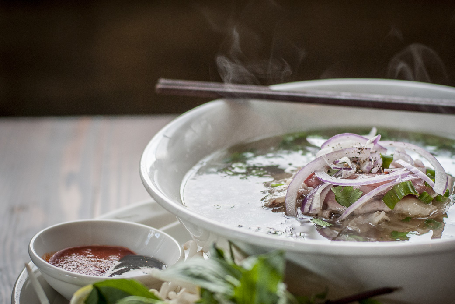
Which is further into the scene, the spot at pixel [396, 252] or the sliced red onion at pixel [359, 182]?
sliced red onion at pixel [359, 182]
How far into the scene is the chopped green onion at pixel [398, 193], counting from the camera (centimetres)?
42
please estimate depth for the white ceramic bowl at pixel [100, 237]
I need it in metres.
0.44
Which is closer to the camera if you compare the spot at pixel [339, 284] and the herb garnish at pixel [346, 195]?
spot at pixel [339, 284]
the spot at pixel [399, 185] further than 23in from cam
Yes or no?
no
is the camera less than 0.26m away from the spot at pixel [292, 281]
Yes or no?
no
